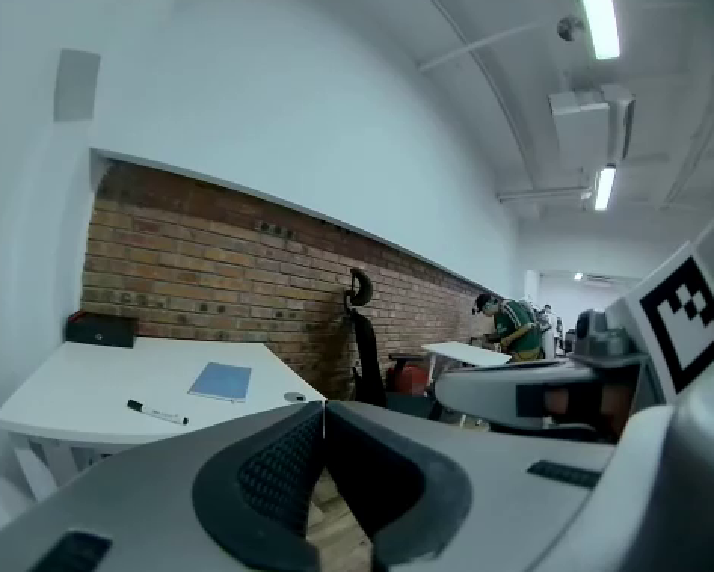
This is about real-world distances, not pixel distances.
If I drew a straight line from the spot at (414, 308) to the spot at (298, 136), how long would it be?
Straight line: 153.3 cm.

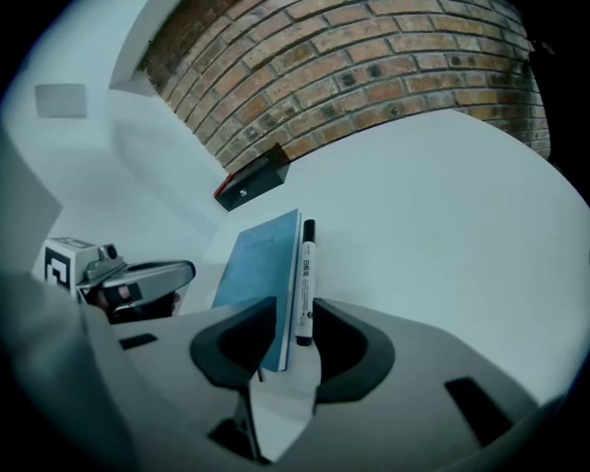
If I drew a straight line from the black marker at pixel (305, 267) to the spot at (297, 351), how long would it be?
Straight line: 8.4 cm.

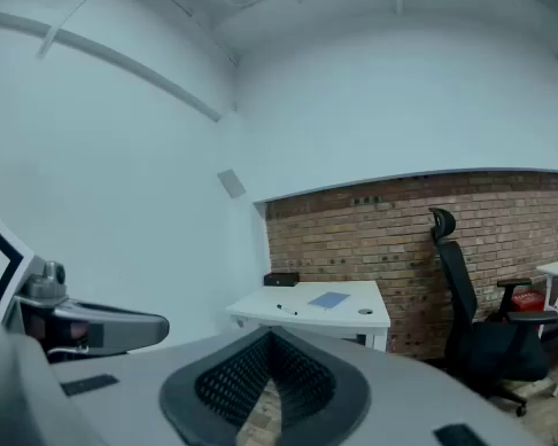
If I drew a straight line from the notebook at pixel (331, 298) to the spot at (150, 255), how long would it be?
Straight line: 95.6 cm.

